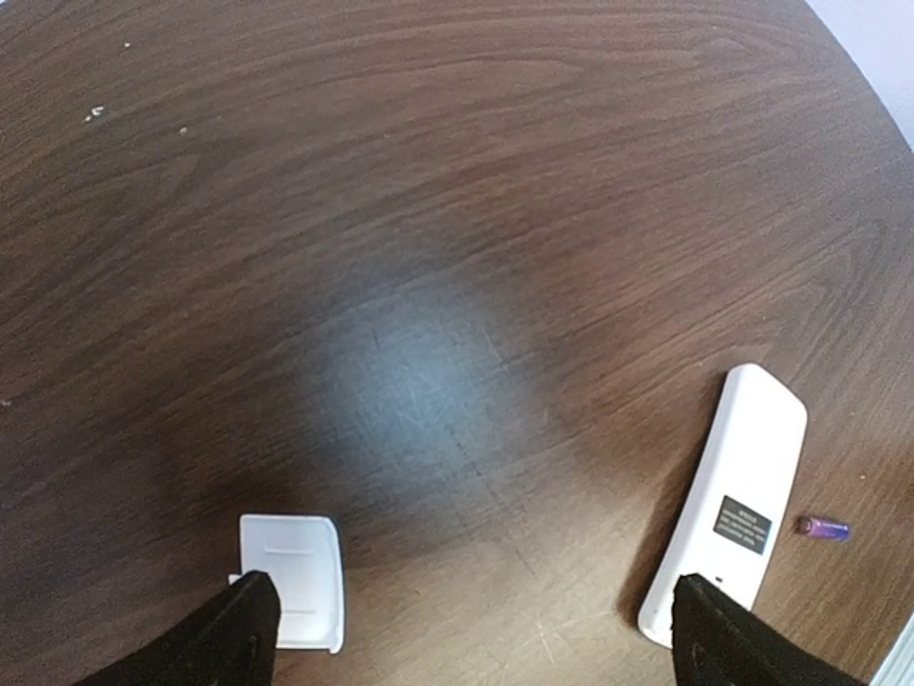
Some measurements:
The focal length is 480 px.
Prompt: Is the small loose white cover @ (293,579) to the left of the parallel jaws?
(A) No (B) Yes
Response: B

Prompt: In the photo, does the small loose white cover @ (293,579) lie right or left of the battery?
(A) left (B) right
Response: A

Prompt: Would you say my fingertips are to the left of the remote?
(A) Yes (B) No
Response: A

